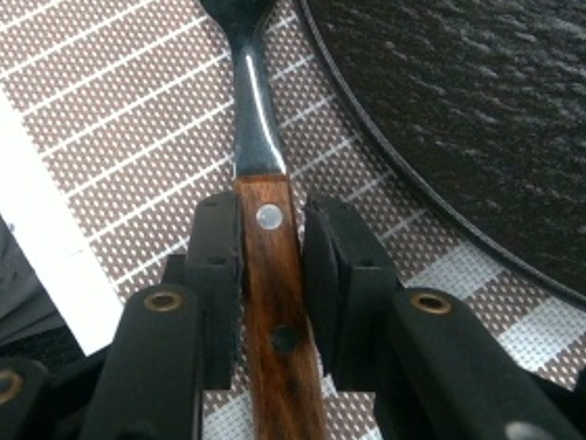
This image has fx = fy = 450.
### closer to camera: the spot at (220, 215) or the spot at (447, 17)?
the spot at (220, 215)

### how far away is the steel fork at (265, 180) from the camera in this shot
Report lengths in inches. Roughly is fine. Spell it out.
four inches

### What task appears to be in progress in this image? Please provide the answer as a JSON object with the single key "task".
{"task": "grasping or placing a utensil beside a plate"}

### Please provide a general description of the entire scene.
A metal utensil with a riveted wooden handle lies between two black gripper jaws. Beneath it is a woven brown and white mat, and a dark plate with a rough surface occupies the upper right. A plain white strip runs along the left side of the view.

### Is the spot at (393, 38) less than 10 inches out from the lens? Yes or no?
yes

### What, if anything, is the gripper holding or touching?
The gripper's jaws are positioned around the wooden handle of a metal utensil and appear to be gripping it.

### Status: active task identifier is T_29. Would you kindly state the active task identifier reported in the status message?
The active task identifier is T_29.

